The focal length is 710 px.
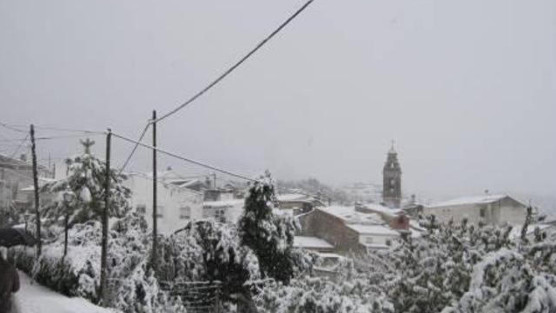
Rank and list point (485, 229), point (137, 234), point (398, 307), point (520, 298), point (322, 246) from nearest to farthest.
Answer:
point (520, 298) → point (485, 229) → point (398, 307) → point (137, 234) → point (322, 246)

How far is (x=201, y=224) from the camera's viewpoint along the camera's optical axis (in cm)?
3024

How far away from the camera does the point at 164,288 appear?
27.6 m

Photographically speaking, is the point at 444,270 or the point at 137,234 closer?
the point at 444,270

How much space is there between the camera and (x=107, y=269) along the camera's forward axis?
81.2 feet

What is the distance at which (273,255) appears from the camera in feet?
98.4

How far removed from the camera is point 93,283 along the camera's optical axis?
77.2 ft

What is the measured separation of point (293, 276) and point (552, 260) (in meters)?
15.9

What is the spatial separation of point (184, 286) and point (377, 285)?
9.33 metres

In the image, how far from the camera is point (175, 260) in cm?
2884

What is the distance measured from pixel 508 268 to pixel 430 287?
11.6 m

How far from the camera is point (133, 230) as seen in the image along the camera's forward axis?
2945cm

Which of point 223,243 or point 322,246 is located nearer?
point 223,243

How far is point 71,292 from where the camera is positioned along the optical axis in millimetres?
23827

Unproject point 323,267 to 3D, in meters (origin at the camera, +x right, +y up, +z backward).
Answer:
(1.65, -4.01, -25.54)

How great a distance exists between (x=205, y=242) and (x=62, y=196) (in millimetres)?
7182

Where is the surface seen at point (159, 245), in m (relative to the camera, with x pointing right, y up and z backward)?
(-4.88, -3.65, -29.19)

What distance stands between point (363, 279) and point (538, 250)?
414 inches

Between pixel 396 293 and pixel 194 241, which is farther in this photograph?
pixel 194 241

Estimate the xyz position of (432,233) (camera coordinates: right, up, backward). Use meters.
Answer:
(4.22, -2.09, -19.47)

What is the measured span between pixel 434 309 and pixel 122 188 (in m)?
23.1

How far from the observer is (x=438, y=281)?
18.4 meters

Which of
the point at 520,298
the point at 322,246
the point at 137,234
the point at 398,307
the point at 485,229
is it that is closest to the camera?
the point at 520,298
